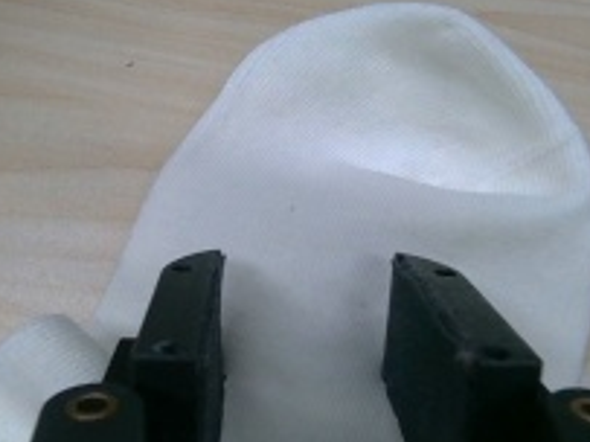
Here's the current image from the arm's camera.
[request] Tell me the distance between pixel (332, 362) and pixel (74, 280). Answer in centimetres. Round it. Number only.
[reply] 5
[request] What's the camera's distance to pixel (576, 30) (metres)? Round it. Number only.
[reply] 0.16
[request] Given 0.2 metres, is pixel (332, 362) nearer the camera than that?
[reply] yes
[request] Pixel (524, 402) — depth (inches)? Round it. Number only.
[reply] 3
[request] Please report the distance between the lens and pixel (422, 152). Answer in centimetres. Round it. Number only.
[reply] 14
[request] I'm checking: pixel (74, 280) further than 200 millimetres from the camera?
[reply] no
